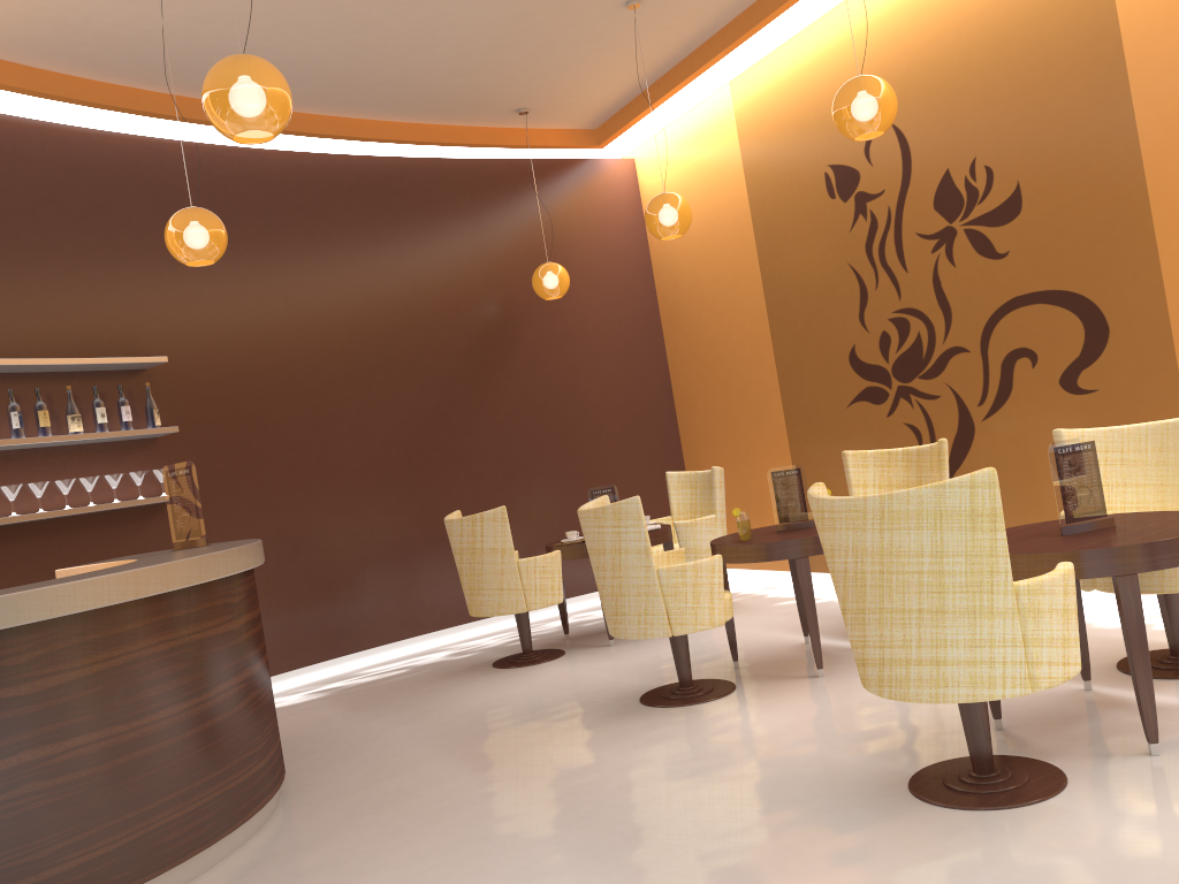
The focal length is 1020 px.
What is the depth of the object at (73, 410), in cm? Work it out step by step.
Endpoints: (68, 386), (76, 433)
Physical span ≈ 28.2 cm
Apparent span = sqrt((76 - 68)^2 + (433 - 386)^2) = 48 px
Distance = focal length * physical span / apparent span = 1020 * 28.2 / 48 = 599.2 cm
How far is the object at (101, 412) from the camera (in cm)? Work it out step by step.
Endpoints: (95, 386), (100, 433)
Physical span ≈ 28.5 cm
Apparent span = sqrt((100 - 95)^2 + (433 - 386)^2) = 47 px
Distance = focal length * physical span / apparent span = 1020 * 28.5 / 47 = 618.5 cm
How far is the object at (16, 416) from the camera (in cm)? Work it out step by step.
Endpoints: (11, 388), (17, 438)
Physical span ≈ 28.4 cm
Apparent span = sqrt((17 - 11)^2 + (438 - 388)^2) = 50 px
Distance = focal length * physical span / apparent span = 1020 * 28.4 / 50 = 579.4 cm
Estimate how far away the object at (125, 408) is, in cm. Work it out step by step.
Endpoints: (121, 385), (127, 430)
Physical span ≈ 28.0 cm
Apparent span = sqrt((127 - 121)^2 + (430 - 385)^2) = 45 px
Distance = focal length * physical span / apparent span = 1020 * 28.0 / 45 = 634.7 cm
